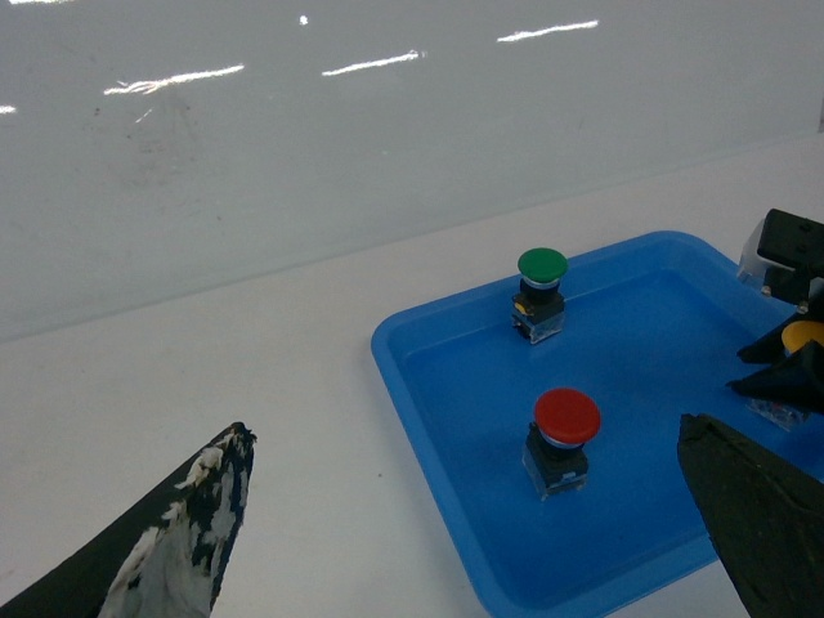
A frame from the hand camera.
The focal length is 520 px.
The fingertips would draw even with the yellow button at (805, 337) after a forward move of 0.199 m.
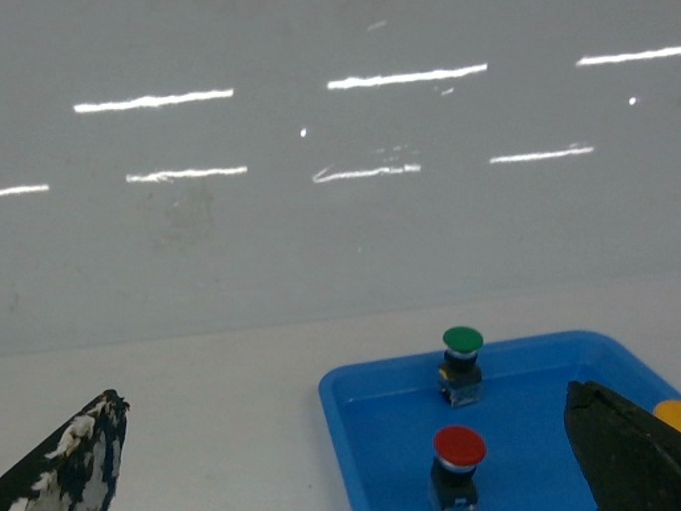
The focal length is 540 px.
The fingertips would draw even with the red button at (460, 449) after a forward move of 0.201 m.
